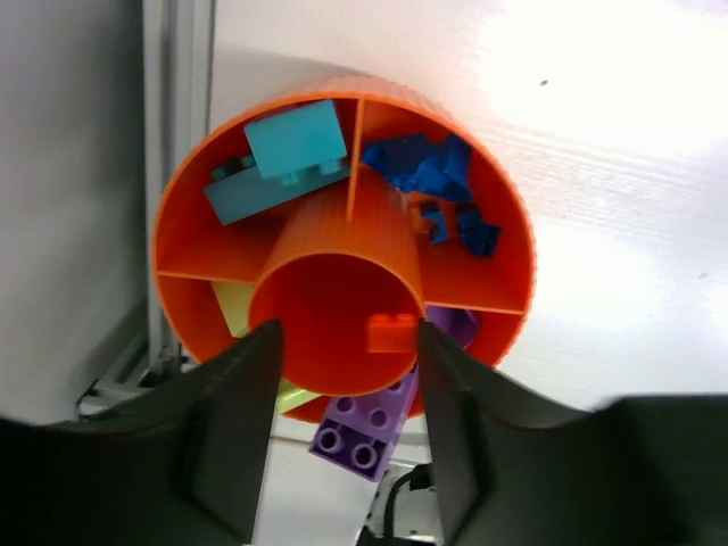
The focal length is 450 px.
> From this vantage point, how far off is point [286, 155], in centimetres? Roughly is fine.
Its depth is about 15 centimetres.
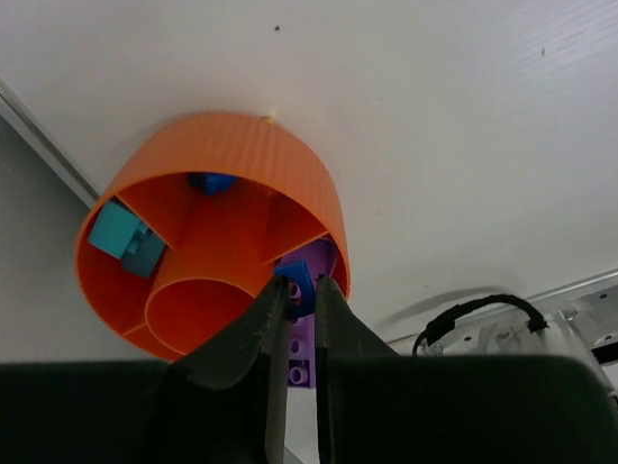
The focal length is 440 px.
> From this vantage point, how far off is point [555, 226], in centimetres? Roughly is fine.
Its depth is about 33 centimetres.
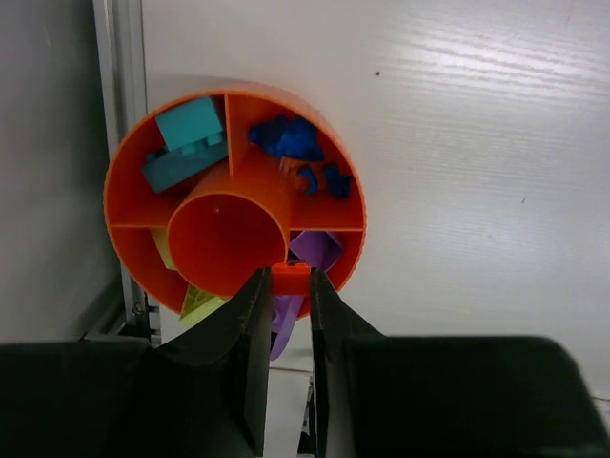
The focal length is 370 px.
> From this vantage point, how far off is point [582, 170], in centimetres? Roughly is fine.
Its depth is about 29 centimetres.
